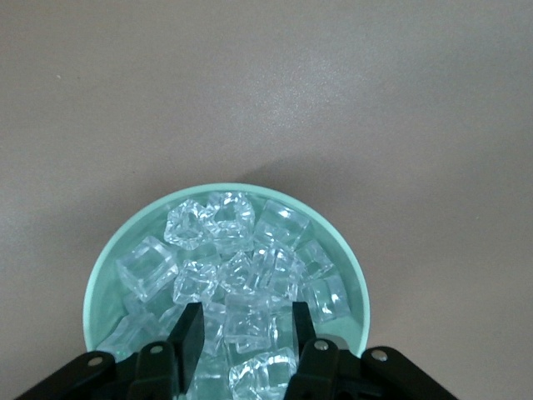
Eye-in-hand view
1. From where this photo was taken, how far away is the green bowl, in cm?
15.6
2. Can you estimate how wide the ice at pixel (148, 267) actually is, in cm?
2.8
